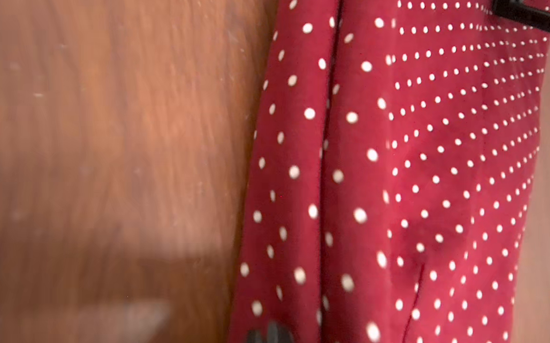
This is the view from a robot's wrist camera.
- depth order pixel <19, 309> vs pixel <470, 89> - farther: pixel <470, 89>
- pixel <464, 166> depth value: 17.4 centimeters
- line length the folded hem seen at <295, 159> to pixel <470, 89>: 14.9 centimeters
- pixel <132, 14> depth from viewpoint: 9.8 centimeters
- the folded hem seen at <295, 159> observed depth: 10.5 centimeters
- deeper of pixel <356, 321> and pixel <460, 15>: pixel <460, 15>
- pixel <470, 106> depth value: 19.0 centimeters
